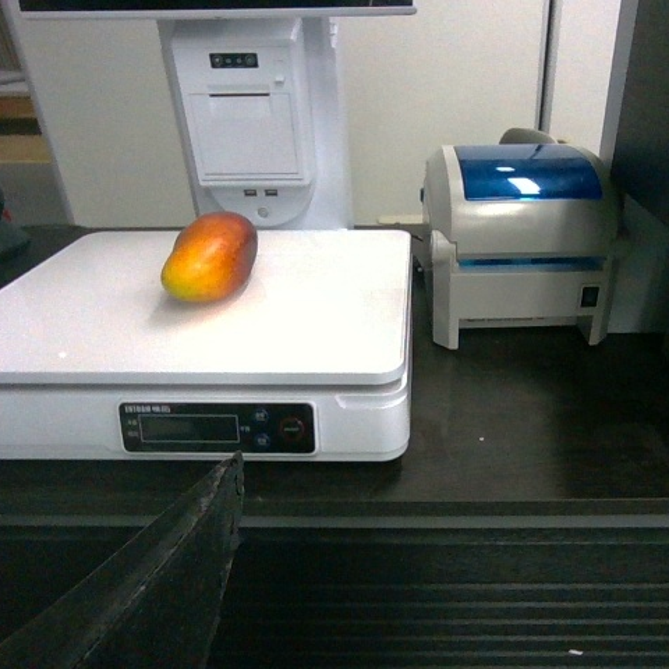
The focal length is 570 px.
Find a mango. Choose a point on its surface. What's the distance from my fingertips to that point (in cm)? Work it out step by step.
Where the fingertips would meet: pixel (465, 474), depth ~ 10.1 cm
Mango: pixel (211, 257), depth ~ 42.9 cm
Ahead = object depth - fingertip depth = 42.9 - 10.1 = 32.8 cm
Right of the fingertips ~ -16.4 cm
Down from the fingertips ~ -9.1 cm
Total distance = sqrt(ahead**2 + right**2 + down**2) = sqrt(32.8**2 + (-16.4)**2 + (-9.1)**2) = 37.8 cm
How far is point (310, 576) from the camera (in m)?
0.416
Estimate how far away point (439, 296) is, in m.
0.541
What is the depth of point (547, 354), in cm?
55.4
